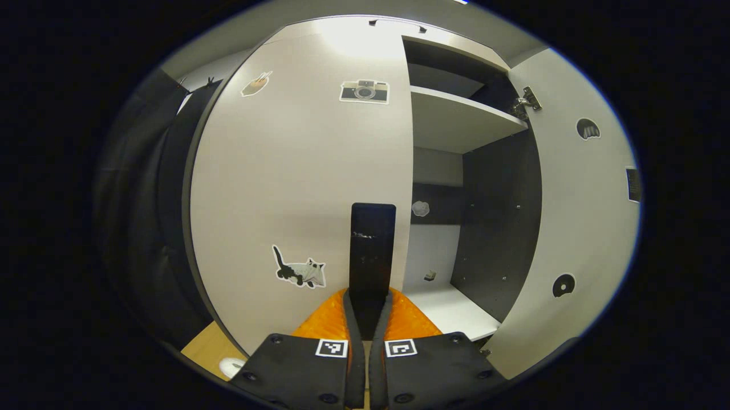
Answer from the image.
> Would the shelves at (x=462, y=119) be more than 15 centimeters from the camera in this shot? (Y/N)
Y
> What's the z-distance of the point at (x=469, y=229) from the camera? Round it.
The depth is 43 centimeters.
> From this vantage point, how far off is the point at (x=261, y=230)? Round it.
I'd estimate 16 centimeters.
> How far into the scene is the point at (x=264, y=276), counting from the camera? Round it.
About 16 centimeters from the camera.
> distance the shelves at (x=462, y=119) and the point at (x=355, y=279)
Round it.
I'd say 29 centimeters.
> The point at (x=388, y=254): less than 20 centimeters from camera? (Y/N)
Y
